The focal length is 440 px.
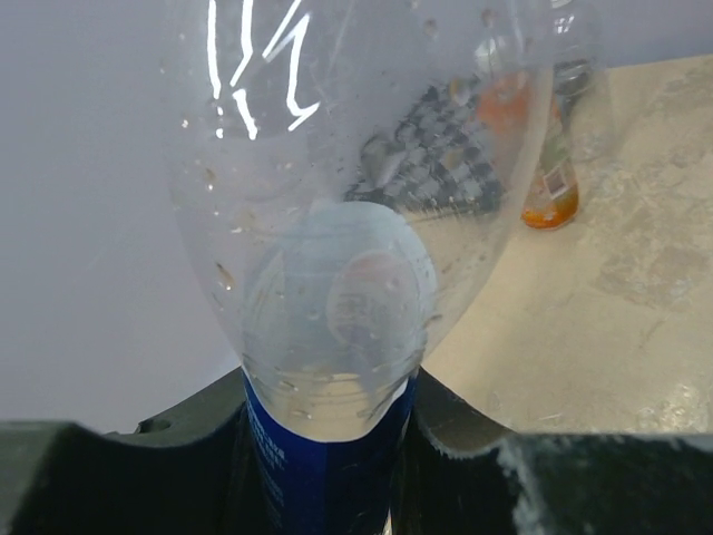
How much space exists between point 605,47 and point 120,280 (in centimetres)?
75.3

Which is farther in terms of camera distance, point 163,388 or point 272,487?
point 163,388

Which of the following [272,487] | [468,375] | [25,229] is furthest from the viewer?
[25,229]

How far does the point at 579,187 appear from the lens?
522 millimetres

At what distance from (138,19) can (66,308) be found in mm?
358

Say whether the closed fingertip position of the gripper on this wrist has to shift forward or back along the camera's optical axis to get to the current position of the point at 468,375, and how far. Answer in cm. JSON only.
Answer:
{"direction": "forward", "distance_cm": 29.4}

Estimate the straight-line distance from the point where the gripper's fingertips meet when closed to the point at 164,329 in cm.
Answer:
52.8

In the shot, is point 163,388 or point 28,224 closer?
point 28,224

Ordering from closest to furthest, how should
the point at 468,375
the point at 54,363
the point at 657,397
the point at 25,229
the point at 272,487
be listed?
the point at 272,487, the point at 657,397, the point at 468,375, the point at 25,229, the point at 54,363

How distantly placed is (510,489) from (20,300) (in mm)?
605

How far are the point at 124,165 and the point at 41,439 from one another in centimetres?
58.7

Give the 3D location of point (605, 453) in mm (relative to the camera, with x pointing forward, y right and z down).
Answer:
(33, 19, 14)

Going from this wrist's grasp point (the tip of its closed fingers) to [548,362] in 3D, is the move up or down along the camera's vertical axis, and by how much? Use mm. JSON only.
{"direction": "down", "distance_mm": 62}

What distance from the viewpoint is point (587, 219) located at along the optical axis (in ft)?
1.600

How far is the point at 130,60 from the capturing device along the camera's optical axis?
1.700ft

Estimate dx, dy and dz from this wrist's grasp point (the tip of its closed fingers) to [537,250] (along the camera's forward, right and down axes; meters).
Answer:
(0.348, 0.208, -0.048)

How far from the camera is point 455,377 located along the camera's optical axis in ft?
1.472

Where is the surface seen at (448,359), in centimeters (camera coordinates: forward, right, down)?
(46.6, 9.1, 9.5)

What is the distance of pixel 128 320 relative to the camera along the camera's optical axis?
56.7 centimetres

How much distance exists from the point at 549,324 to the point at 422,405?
0.386m

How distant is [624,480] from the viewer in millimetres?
32

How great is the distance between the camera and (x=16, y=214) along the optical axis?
0.474m

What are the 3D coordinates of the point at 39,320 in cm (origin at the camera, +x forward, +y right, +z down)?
(50.4, -38.1, 5.8)

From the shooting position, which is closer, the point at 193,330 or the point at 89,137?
the point at 89,137

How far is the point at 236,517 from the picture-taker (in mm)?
77

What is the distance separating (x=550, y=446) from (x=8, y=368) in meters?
0.632

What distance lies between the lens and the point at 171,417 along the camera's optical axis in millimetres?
78
